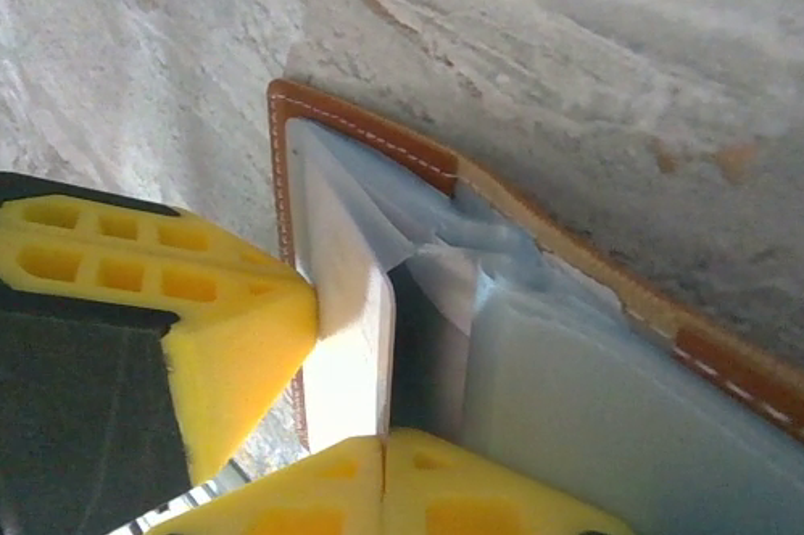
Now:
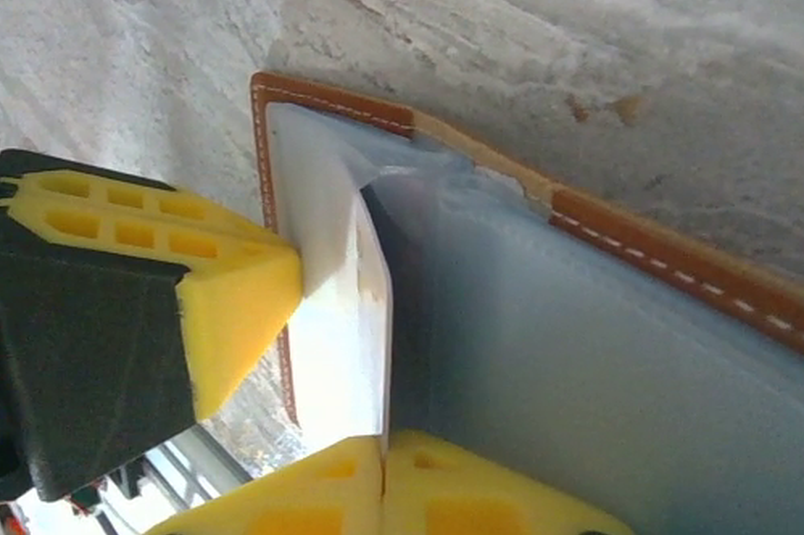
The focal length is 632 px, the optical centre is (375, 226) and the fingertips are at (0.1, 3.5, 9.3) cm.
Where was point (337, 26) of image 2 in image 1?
[366, 44]
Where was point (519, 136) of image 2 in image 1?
[586, 184]
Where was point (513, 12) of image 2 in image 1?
[581, 34]
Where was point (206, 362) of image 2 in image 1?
[201, 422]
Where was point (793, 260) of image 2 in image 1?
out of view
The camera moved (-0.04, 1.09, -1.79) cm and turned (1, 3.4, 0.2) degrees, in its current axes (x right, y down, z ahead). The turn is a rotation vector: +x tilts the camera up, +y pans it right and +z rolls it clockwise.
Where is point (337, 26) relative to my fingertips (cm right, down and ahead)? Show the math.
In image 1: (366, 44)
Lens distortion: small
With the camera's turn undone = (366, 44) rotated by (-1, -3.4, -0.2) degrees = (328, 56)
Shift in y = 56 - 26 = 30 px
Pixels from centre = 56 - 226 = -170 px
Depth = (focal length * move down - pixels from centre * move ahead) / shift = (632 * 1.09 - (-170) * (-1.79)) / 30 = (688.88 - 304.3) / 30 = 384.58 / 30 = 12.8 cm
Right of the camera = (x - centre x) * depth / focal length = (337 - 375) * 12.8 / 632 = -0.8 cm
Down from the camera = (y - centre y) * depth / focal length = (26 - 226) * 12.8 / 632 = -4.1 cm
From the fingertips = (right, down, depth) - fingertips = (-0.8, -4.1, 12.8) - (0.1, 3.5, 9.3) = (-0.9, -7.6, 3.5) cm
Would closing now pinch that exact spot? no
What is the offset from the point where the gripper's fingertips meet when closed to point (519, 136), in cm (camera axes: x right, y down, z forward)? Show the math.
In image 1: (586, 184)
Lens distortion: small
With the camera's turn undone = (586, 184) rotated by (-1, -3.4, -0.2) degrees = (545, 195)
Shift in y = 195 - 136 = 59 px
Pixels from centre = 195 - 226 = -31 px
Depth = (focal length * move down - pixels from centre * move ahead) / shift = (632 * 1.09 - (-31) * (-1.79)) / 59 = (688.88 - 55.49) / 59 = 633.39 / 59 = 10.7 cm
Right of the camera = (x - centre x) * depth / focal length = (519 - 375) * 10.7 / 632 = 2.4 cm
Down from the camera = (y - centre y) * depth / focal length = (136 - 226) * 10.7 / 632 = -1.5 cm
From the fingertips = (right, down, depth) - fingertips = (2.4, -1.5, 10.7) - (0.1, 3.5, 9.3) = (2.3, -5.0, 1.4) cm
Would closing now pinch that exact spot? no
